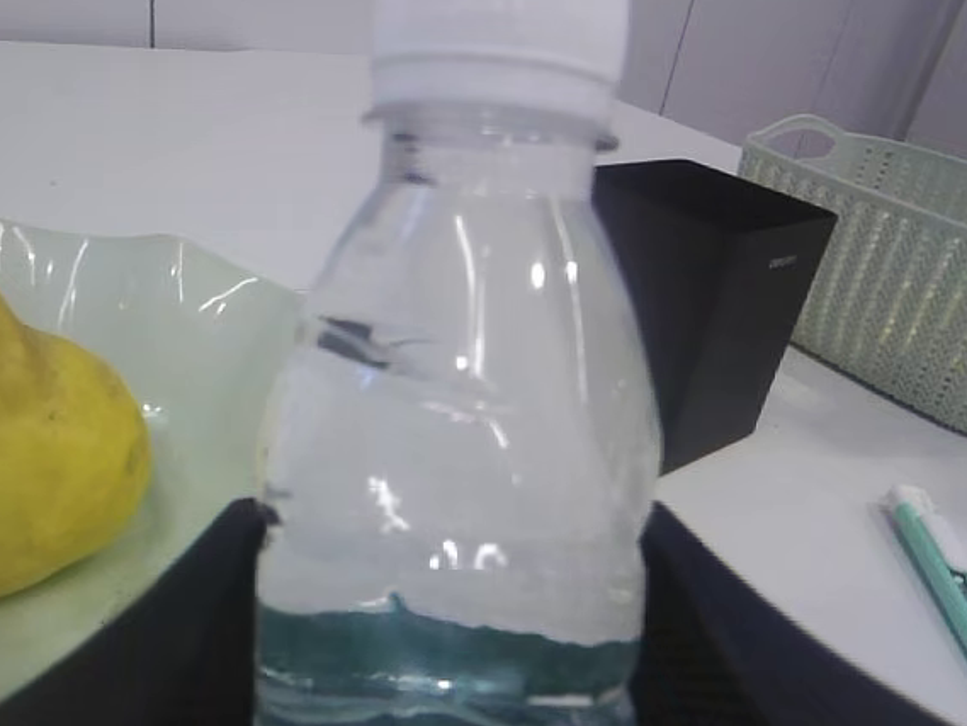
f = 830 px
<question>If this photo is mirrored horizontally, which side of the bottle at (466, 442) will the pear at (19, 442) be on, right or left?</question>
<answer>right</answer>
<question>To drag a cursor across this photo from the pear at (19, 442) to the bottle at (466, 442), which way would you move the mouse, left or right?</question>
<answer>right</answer>
<question>Does the right half of the photo contain more or less of the plate at (197, 332) than the left half?</question>
<answer>less</answer>
<question>If both were the same real size, which would look smaller in the photo: the pear at (19, 442) or the bottle at (466, 442)?</question>
<answer>the pear</answer>
